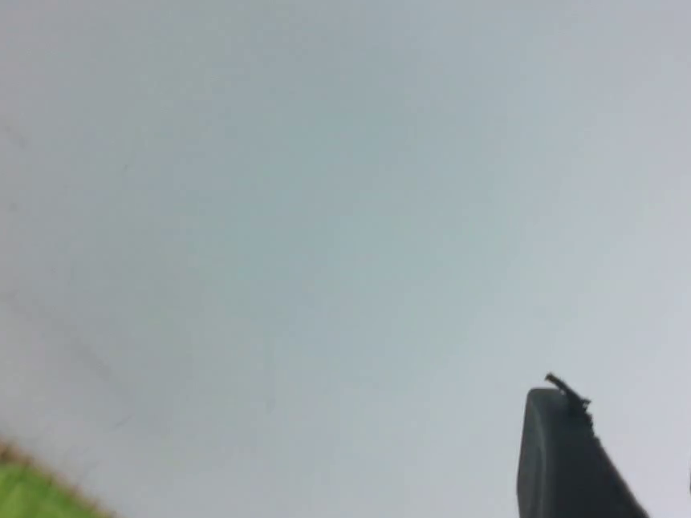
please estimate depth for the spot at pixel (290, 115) Approximately 51.4 centimeters
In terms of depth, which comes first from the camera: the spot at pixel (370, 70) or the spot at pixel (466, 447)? The spot at pixel (370, 70)
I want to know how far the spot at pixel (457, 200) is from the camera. Approximately 53.4 centimeters
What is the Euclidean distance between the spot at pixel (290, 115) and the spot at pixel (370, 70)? Approximately 6.5 centimeters
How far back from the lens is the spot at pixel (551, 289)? Approximately 55.6 centimeters
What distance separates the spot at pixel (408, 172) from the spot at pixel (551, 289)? Approximately 14.5 centimeters
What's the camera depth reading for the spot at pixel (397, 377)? Approximately 57.9 centimeters
